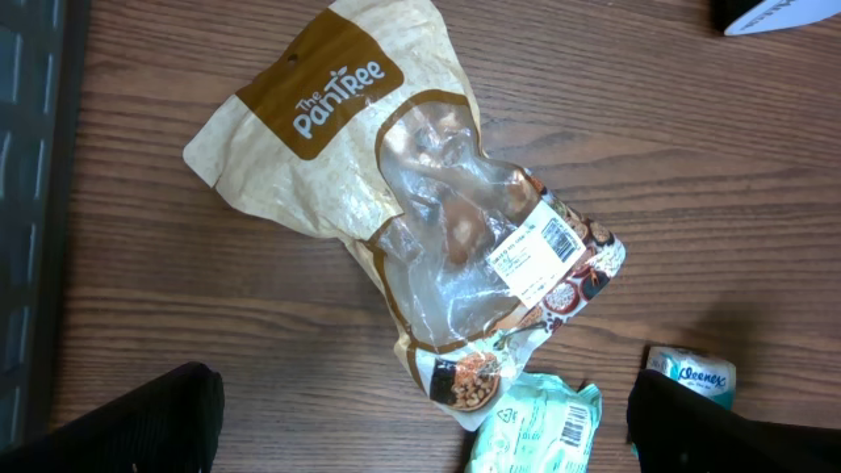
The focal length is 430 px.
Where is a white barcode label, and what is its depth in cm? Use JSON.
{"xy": [540, 250], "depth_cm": 23.2}
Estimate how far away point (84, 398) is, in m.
0.232
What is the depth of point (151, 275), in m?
0.234
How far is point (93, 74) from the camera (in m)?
0.222
